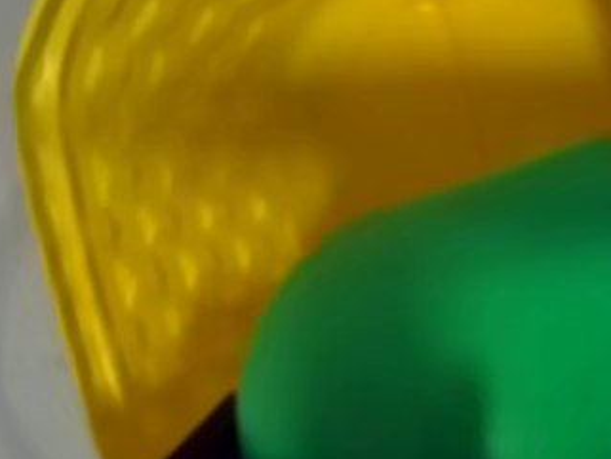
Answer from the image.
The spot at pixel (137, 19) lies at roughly 22.4 cm from the camera.
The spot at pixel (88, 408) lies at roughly 19.8 cm from the camera.
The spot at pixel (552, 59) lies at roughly 23.9 cm from the camera.
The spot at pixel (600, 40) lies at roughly 23.0 cm from the camera.
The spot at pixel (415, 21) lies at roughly 25.9 cm from the camera.
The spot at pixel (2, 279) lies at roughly 37.6 cm from the camera.
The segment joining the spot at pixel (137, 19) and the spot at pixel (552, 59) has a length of 13.9 cm.
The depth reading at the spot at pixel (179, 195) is 24.5 cm.
